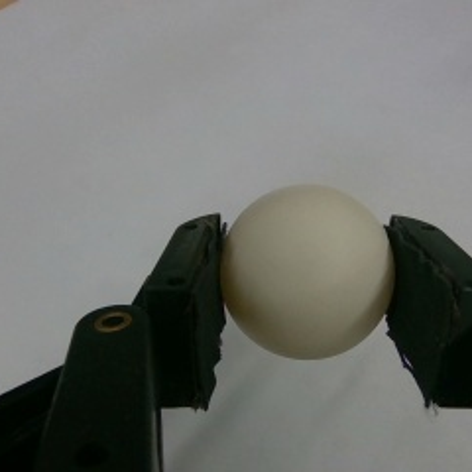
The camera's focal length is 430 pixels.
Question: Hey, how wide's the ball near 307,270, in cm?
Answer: Just about 3 centimetres.

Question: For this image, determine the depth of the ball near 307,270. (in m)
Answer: 0.07 metres or so.

